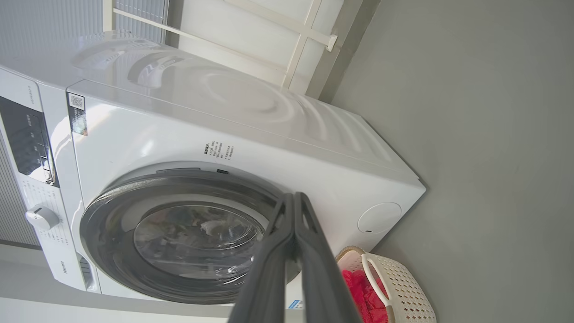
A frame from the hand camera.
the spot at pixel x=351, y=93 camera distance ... 0.891 m
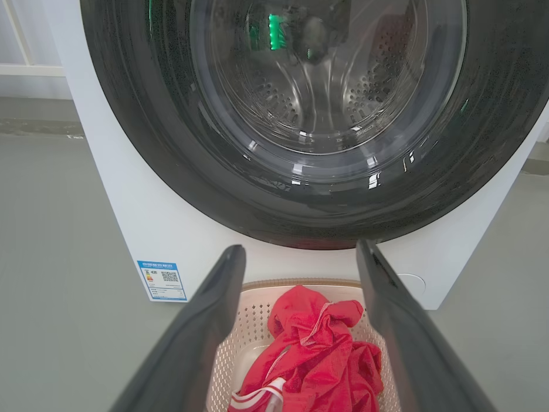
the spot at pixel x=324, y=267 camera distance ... 0.484 m
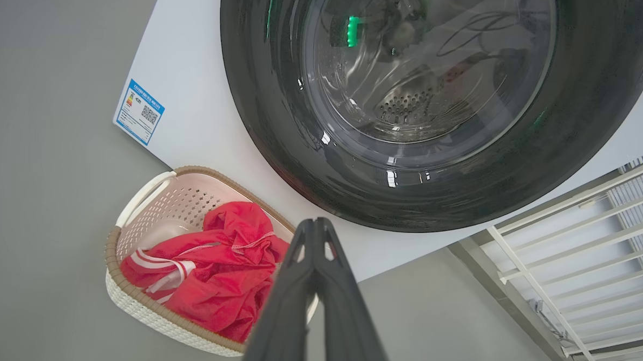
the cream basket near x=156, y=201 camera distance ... 0.366 m
